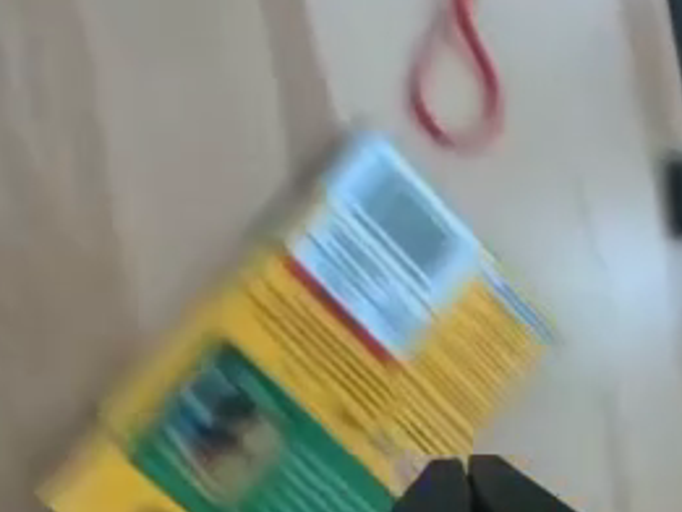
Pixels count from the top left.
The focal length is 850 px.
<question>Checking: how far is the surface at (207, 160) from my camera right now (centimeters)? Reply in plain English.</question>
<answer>It's 20.4cm away.</answer>
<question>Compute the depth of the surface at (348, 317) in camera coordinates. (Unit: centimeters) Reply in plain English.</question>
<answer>Approximately 19.8cm.</answer>
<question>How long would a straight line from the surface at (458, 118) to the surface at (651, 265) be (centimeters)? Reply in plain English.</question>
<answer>About 7.8cm, straight-line.</answer>
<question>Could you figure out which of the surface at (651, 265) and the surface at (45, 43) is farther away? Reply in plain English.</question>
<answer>It would be the surface at (651, 265).</answer>
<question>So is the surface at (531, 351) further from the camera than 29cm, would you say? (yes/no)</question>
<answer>no</answer>
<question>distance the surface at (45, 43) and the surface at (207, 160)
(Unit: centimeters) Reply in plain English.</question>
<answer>I'd say 4.2cm.</answer>
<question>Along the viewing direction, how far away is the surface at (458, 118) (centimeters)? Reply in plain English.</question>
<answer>Depth: 23.7cm.</answer>
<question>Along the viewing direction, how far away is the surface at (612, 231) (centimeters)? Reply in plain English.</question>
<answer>Close to 25.3cm.</answer>
